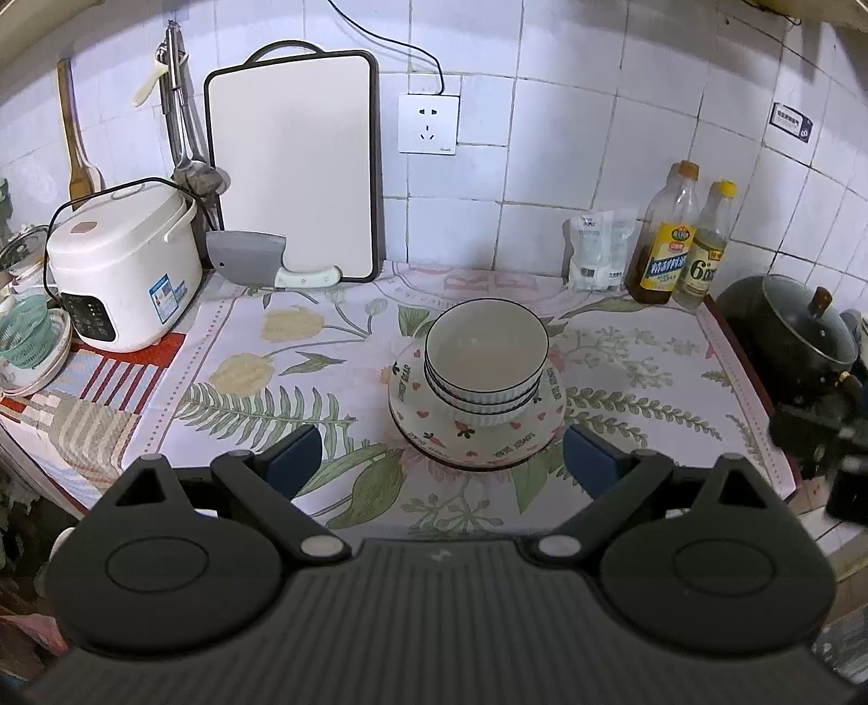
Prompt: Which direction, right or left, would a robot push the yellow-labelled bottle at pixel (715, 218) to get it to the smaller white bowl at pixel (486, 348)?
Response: left

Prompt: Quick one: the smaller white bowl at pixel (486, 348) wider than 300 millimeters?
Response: no

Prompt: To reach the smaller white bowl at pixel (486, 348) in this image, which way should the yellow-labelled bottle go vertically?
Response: down

